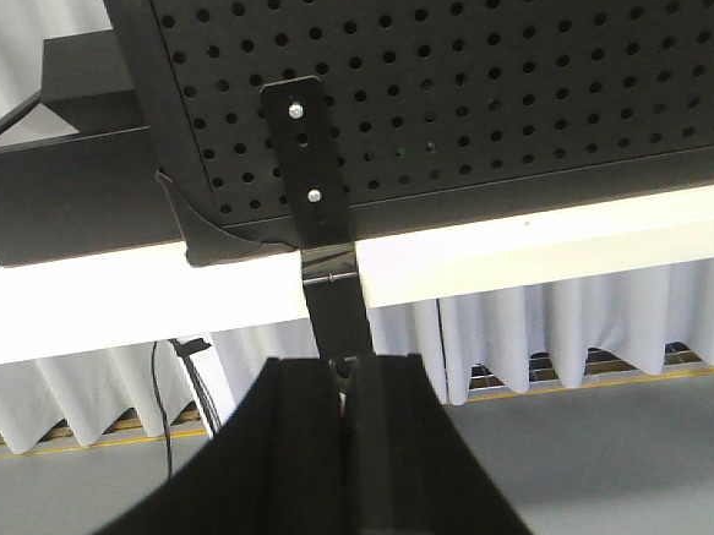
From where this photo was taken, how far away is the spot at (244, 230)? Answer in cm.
33.5 cm
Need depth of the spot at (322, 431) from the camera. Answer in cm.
9.0 cm
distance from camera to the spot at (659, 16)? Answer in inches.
11.0 in
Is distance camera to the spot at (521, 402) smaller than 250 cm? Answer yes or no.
Yes
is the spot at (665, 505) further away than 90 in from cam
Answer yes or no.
No
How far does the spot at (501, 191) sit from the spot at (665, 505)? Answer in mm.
1021 mm
